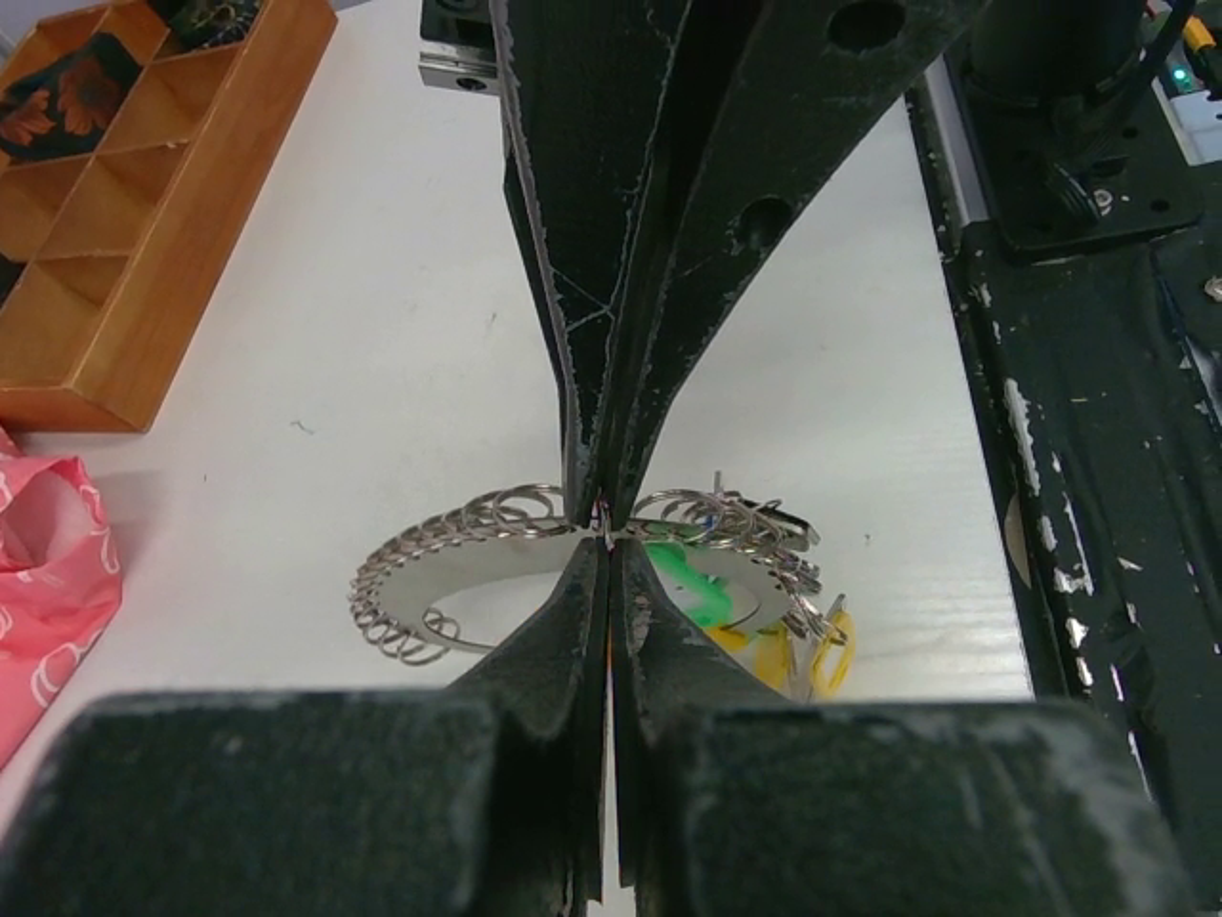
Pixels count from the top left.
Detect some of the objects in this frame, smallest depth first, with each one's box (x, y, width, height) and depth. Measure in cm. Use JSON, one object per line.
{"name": "yellow plastic object", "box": [811, 608, 44, 91], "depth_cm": 24.8}
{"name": "pink cloth", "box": [0, 430, 122, 336], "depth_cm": 32.6}
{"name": "dark floral cloth", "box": [0, 254, 25, 54], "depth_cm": 42.3}
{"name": "dark floral cloth", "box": [0, 32, 139, 128], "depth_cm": 46.0}
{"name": "wooden compartment box", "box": [0, 0, 336, 432], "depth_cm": 47.2}

